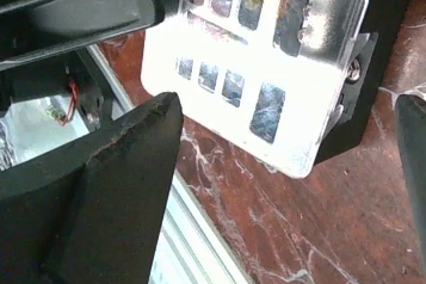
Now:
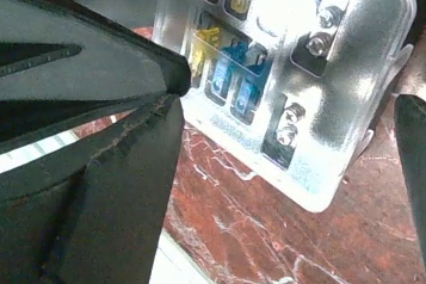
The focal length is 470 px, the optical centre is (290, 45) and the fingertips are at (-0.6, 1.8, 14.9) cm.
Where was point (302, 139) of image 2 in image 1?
[283, 116]
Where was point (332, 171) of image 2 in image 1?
[308, 142]
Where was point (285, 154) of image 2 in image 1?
[270, 131]
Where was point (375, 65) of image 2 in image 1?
[337, 47]
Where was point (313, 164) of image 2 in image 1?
[292, 136]
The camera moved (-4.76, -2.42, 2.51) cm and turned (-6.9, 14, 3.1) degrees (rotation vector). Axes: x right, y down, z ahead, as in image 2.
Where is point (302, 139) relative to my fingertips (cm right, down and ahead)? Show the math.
Same point in image 1: (283, 116)
Lens distortion: small
Without the rotation = (283, 116) rotated by (6.9, -14, -3.1) degrees = (168, 63)
Disparity in x = 168 - 302 = -134 px
Pixels from centre = 168 - 290 = -122 px
Depth = (focal length · move right - pixels from centre · move ahead) / disparity = (470 · (-4.76) - (-122) · 2.51) / (-134) = (-2237.2 - (-306.22)) / (-134) = -1930.98 / (-134) = 14.4 cm
Right of the camera = (x - centre x) · depth / focal length = (302 - 290) · 14.4 / 470 = 0.4 cm
Down from the camera = (y - centre y) · depth / focal length = (139 - 45) · 14.4 / 470 = 2.9 cm
From the fingertips = (right, down, depth) - fingertips = (0.4, 2.9, 14.4) - (-0.6, 1.8, 14.9) = (1.0, 1.1, -0.5) cm
Between the fingers? yes
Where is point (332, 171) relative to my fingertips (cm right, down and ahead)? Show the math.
Same point in image 1: (308, 142)
Lens distortion: small
Without the rotation = (308, 142) rotated by (6.9, -14, -3.1) degrees = (196, 87)
Disparity in x = 196 - 332 = -136 px
Pixels from centre = 196 - 290 = -94 px
Depth = (focal length · move right - pixels from centre · move ahead) / disparity = (470 · (-4.76) - (-94) · 2.51) / (-136) = (-2237.2 - (-235.94)) / (-136) = -2001.26 / (-136) = 14.7 cm
Right of the camera = (x - centre x) · depth / focal length = (332 - 290) · 14.7 / 470 = 1.3 cm
Down from the camera = (y - centre y) · depth / focal length = (171 - 45) · 14.7 / 470 = 3.9 cm
From the fingertips = (right, down, depth) - fingertips = (1.3, 3.9, 14.7) - (-0.6, 1.8, 14.9) = (1.9, 2.1, -0.2) cm
Between the fingers? maybe
